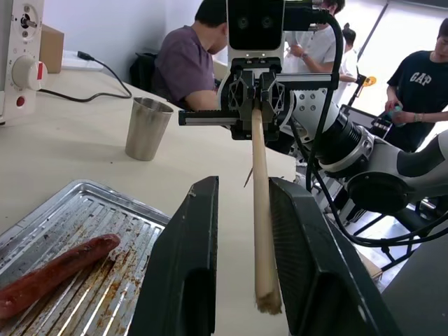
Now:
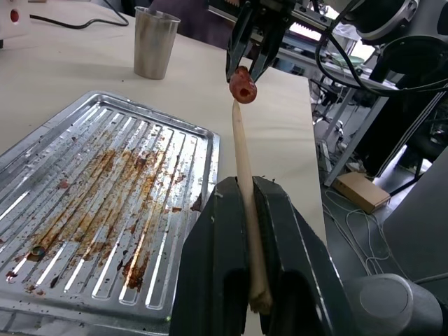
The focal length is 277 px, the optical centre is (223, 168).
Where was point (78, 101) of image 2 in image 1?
[60, 193]
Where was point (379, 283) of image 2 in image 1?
out of view
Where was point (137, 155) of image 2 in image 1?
[107, 255]
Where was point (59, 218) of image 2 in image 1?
out of view
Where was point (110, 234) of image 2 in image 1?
out of view
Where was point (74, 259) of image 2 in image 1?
out of view
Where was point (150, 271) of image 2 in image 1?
out of view
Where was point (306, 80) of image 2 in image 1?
[294, 160]
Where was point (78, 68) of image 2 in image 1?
[71, 148]
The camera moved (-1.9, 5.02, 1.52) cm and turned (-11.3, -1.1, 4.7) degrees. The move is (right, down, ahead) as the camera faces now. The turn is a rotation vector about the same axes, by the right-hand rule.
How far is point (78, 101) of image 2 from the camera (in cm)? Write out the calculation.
Match in image 1: (60, 193)
Lens distortion: small
With the camera's turn undone = (60, 193) rotated by (11.3, 1.1, -4.7) degrees = (68, 151)
Disparity in y = 151 - 101 = 50 px
Pixels from centre = 151 - 168 = -17 px
Depth = (focal length · move down - pixels from centre · move ahead) / disparity = (277 · 5.02 - (-17) · 1.52) / 50 = (1390.54 - (-25.84)) / 50 = 1416.38 / 50 = 28.3 cm
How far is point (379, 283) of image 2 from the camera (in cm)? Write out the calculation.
Match in image 1: out of view, so can't triangulate
Estimated depth ≈ 36.5 cm
